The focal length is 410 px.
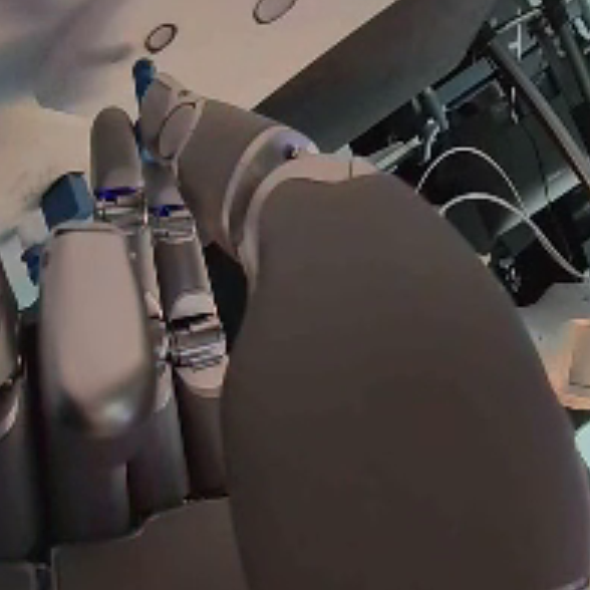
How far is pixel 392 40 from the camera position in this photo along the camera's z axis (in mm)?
310

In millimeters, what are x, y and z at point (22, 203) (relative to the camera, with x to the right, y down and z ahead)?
(-128, -33, 161)

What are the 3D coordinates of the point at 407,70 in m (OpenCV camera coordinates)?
(0.134, -0.206, 0.433)

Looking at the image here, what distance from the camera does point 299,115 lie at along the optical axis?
1.127 feet

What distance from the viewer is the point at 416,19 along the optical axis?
295 mm

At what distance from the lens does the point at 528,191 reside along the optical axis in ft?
4.467

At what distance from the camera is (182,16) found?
122mm

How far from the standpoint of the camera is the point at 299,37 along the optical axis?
0.196 metres

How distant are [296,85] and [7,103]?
20.7cm

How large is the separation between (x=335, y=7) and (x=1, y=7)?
0.163 meters

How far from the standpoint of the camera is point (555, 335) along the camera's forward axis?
1.333ft

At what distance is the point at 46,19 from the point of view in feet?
0.296

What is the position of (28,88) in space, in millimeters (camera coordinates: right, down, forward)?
(-87, -54, 107)

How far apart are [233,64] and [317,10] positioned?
4.9 centimetres

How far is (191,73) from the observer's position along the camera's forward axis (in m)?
0.160
